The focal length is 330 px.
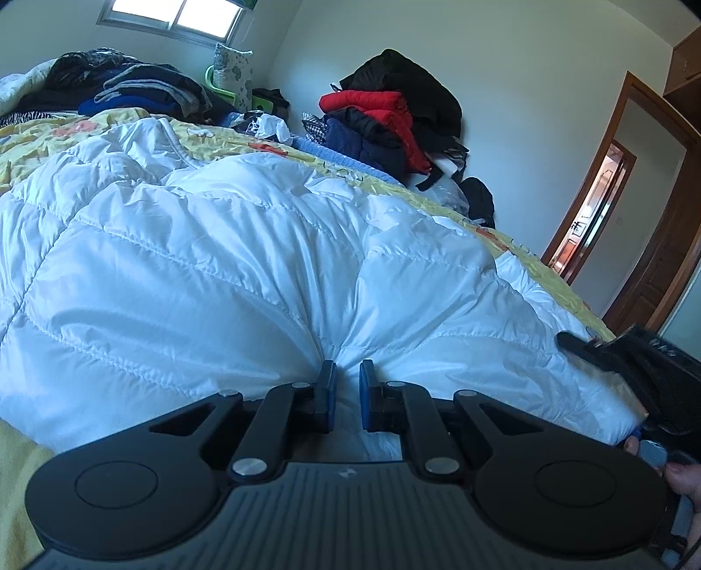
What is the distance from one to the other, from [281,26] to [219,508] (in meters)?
3.15

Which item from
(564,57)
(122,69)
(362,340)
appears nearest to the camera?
(362,340)

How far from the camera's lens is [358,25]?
1965mm

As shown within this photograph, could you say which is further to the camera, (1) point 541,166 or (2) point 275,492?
(1) point 541,166

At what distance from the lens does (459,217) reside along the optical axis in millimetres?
840

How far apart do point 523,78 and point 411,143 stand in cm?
106.8

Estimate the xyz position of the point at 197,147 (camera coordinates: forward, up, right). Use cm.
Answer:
(46.0, 23.5, -24.4)

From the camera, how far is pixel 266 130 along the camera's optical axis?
2.624ft

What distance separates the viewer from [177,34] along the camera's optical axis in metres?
1.44

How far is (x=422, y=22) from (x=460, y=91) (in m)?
0.66

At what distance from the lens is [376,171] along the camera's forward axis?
0.83 m

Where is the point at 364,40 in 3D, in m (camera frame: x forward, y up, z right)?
(1.990, 1.937, 0.137)

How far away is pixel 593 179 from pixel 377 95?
5.145 ft

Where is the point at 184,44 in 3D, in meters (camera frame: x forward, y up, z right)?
(1.551, 1.682, -1.108)

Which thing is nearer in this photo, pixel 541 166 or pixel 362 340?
pixel 362 340

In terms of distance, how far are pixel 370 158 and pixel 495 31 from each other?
1484mm

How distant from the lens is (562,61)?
4.736 ft

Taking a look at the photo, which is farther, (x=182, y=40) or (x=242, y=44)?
(x=242, y=44)

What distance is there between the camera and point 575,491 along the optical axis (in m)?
0.04

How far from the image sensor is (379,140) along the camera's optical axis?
151.3 cm

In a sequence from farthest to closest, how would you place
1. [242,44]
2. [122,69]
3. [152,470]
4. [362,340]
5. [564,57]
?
[242,44]
[564,57]
[122,69]
[362,340]
[152,470]

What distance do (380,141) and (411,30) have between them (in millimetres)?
1254

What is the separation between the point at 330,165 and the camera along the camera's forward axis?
731 millimetres
